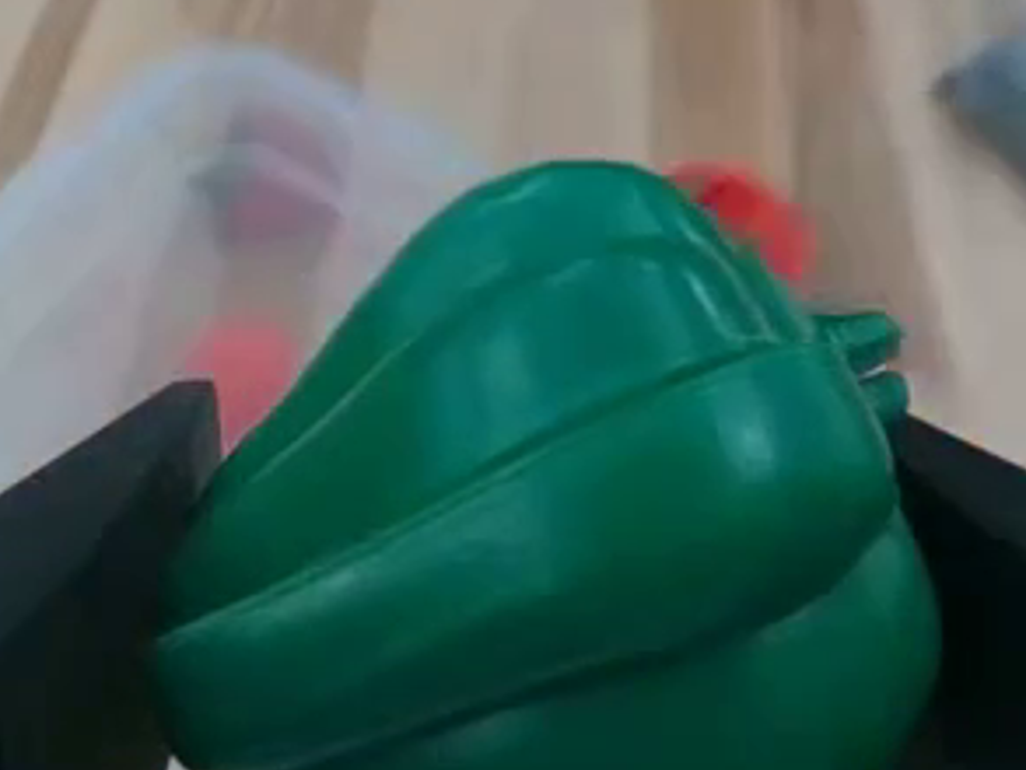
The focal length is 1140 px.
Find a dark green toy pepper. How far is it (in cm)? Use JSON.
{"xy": [548, 603], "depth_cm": 6.9}
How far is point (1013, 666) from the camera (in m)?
0.071
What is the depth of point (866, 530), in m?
0.069
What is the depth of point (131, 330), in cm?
29.7
